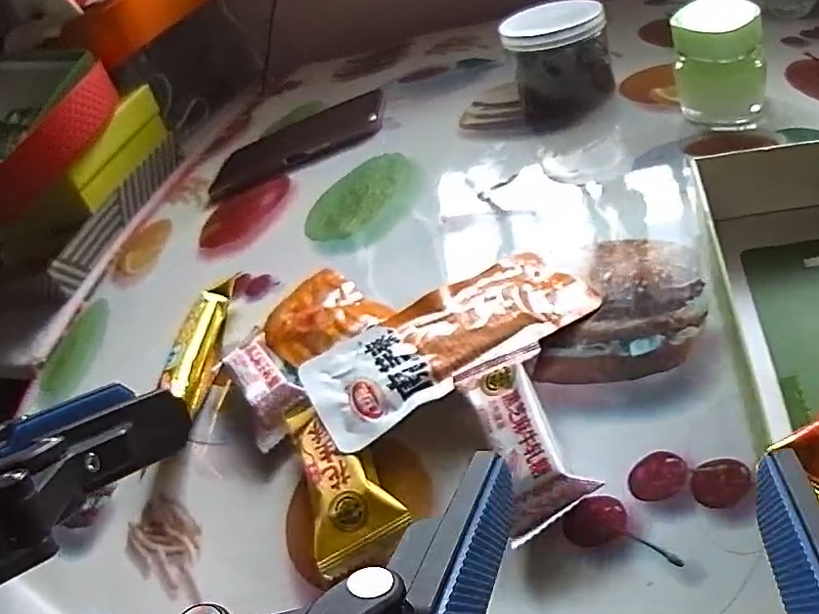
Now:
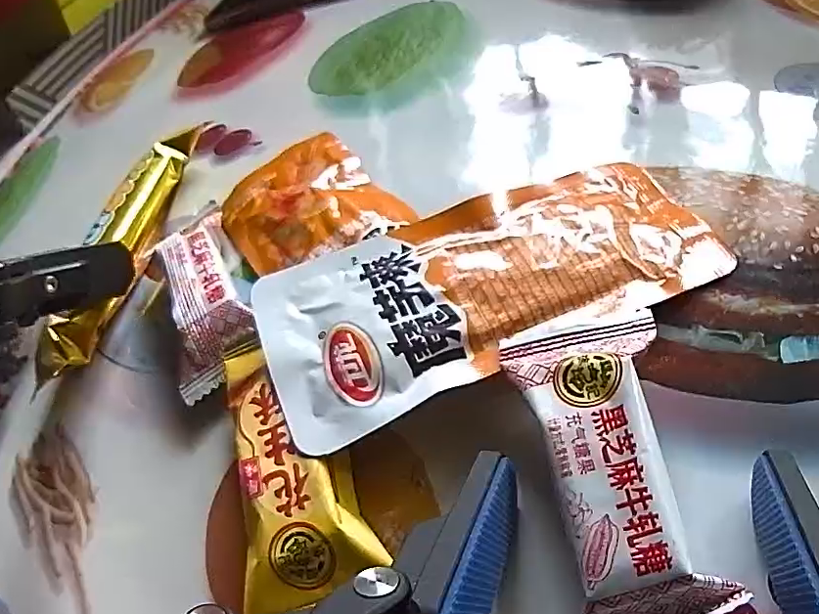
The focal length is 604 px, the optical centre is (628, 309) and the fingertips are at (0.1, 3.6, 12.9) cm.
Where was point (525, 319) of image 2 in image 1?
[466, 358]
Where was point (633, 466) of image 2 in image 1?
[525, 419]
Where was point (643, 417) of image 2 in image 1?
[530, 394]
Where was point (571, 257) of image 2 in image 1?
[491, 318]
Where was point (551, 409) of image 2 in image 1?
[480, 400]
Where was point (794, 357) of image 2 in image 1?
[639, 351]
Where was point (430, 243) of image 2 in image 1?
[405, 326]
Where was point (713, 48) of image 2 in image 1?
[592, 150]
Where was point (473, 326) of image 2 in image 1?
[435, 367]
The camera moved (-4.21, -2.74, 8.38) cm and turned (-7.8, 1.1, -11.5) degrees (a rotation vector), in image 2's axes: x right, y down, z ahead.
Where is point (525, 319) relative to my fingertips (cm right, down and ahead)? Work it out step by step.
Match in image 1: (466, 358)
Lens distortion: small
With the camera's turn undone = (466, 358) rotated by (7.8, -1.1, 11.5) degrees = (455, 242)
Shift in y = 242 - 319 = -77 px
Pixels from centre = 242 - 309 = -67 px
Depth = (focal length · move down - pixels from centre · move ahead) / shift = (604 · (-2.74) - (-67) · 8.38) / (-77) = (-1654.96 - (-561.46)) / (-77) = -1093.5 / (-77) = 14.2 cm
Right of the camera = (x - centre x) · depth / focal length = (525 - 628) · 14.2 / 604 = -2.4 cm
Down from the camera = (y - centre y) · depth / focal length = (319 - 309) · 14.2 / 604 = 0.2 cm
Offset = (right, down, depth) - fingertips = (-2.4, 0.2, 14.2) - (0.1, 3.6, 12.9) = (-2.5, -3.4, 1.3) cm
Between the fingers? no
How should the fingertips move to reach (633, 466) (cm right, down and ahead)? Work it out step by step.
Match in image 1: (525, 419)
Lens distortion: small
With the camera's turn undone = (525, 419) rotated by (7.8, -1.1, 11.5) degrees = (503, 313)
Shift in y = 313 - 466 = -153 px
Pixels from centre = 313 - 309 = 4 px
Depth = (focal length · move down - pixels from centre · move ahead) / shift = (604 · (-2.74) - 4 · 8.38) / (-153) = (-1654.96 - 33.52) / (-153) = -1688.48 / (-153) = 11.0 cm
Right of the camera = (x - centre x) · depth / focal length = (633 - 628) · 11.0 / 604 = 0.1 cm
Down from the camera = (y - centre y) · depth / focal length = (466 - 309) · 11.0 / 604 = 2.9 cm
Offset = (right, down, depth) - fingertips = (0.1, 2.9, 11.0) - (0.1, 3.6, 12.9) = (0.0, -0.7, -1.9) cm
Between the fingers? maybe
